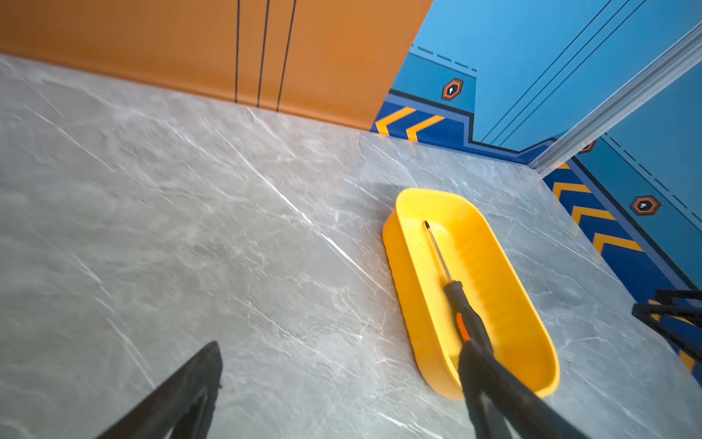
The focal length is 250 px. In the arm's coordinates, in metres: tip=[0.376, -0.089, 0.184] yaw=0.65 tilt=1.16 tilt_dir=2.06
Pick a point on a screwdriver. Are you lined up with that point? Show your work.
Screwdriver: pixel (469, 322)
Where the gripper would land if lowered straight down: (273, 394)
Error right in the image ≈ 0.223 m
Error up in the image ≈ 0.072 m
Image right, in the arm's axes = (cos(yaw), sin(yaw)) = (cos(0.65), sin(0.65)) = (0.796, 0.605)
Image up, in the arm's axes = (-sin(yaw), cos(yaw)) = (-0.605, 0.796)
Move = error right × image right + error up × image up = 0.223 × (0.796, 0.605) + 0.072 × (-0.605, 0.796) = (0.134, 0.192) m
New position = tip + move = (0.376, -0.089) + (0.134, 0.192) = (0.510, 0.103) m
Length of the move = √(0.134² + 0.192²) = 0.234 m
Lined up (within 0.02 m)? 0.234 ≥ 0.02, so no
